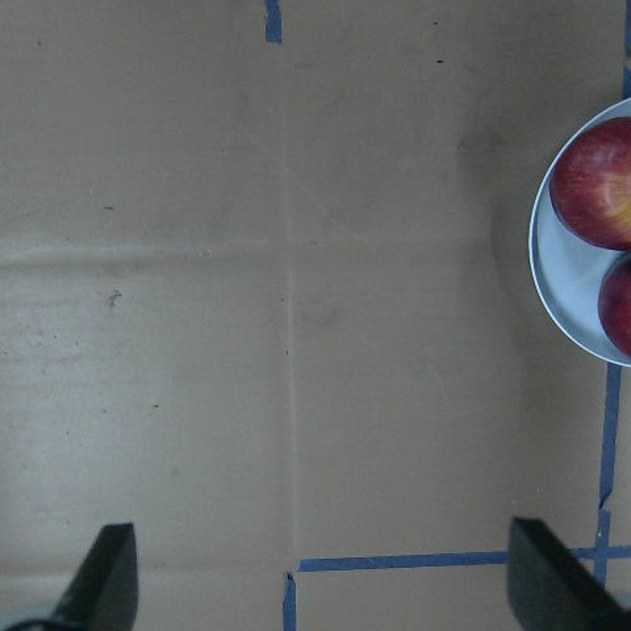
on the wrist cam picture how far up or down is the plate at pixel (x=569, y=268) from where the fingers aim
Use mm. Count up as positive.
64
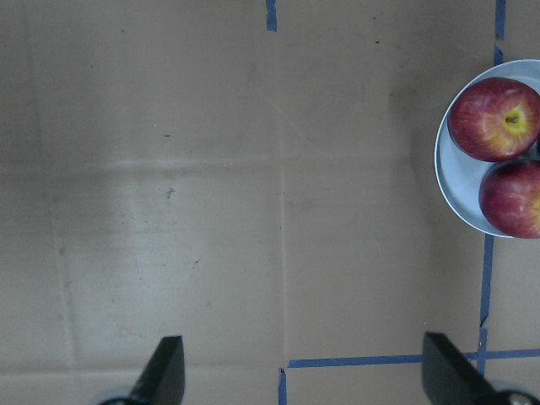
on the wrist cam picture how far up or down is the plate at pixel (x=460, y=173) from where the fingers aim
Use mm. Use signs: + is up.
63
